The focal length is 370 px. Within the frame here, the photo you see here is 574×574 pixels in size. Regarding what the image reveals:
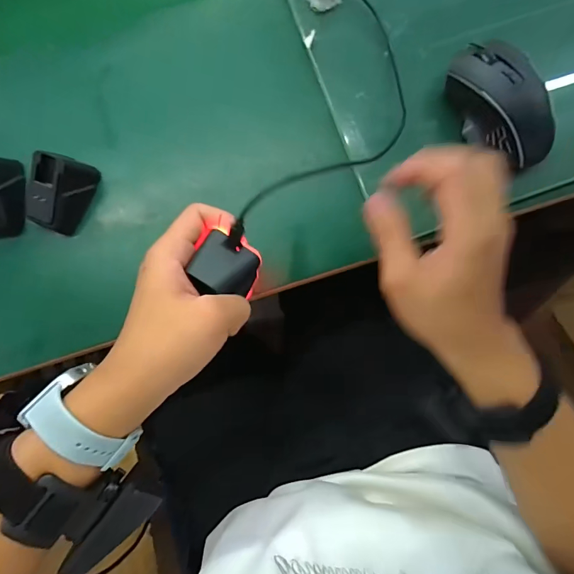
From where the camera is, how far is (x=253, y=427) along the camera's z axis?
51.9 cm

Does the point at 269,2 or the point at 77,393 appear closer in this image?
the point at 77,393

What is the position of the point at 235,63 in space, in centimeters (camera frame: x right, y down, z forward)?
(-5.3, -22.6, 37.1)

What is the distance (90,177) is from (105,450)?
244 mm

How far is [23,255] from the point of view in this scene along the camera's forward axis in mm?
363

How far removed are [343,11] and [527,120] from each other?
20.2 cm

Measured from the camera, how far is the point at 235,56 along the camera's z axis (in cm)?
37.0

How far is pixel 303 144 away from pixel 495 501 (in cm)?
39.4

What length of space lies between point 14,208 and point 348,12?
1.199 ft

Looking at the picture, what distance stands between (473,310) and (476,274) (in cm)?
2.7

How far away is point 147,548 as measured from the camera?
1.239 feet

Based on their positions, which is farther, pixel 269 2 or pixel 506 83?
pixel 269 2

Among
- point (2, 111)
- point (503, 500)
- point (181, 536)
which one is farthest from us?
point (181, 536)

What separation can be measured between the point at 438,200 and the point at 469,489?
0.306 metres

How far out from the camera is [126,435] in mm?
232

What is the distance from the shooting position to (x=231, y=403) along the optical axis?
53.5 cm

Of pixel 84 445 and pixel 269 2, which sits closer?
pixel 84 445

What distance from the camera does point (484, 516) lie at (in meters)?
0.352

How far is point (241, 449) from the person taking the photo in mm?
510

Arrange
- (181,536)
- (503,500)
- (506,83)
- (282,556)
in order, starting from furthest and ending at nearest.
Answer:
(181,536), (503,500), (506,83), (282,556)

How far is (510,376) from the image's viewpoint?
0.258 metres

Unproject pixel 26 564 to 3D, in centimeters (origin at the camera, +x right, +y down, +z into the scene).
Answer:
(-16.6, 17.6, 23.3)

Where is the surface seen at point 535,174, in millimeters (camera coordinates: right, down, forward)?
(237, -107, 349)
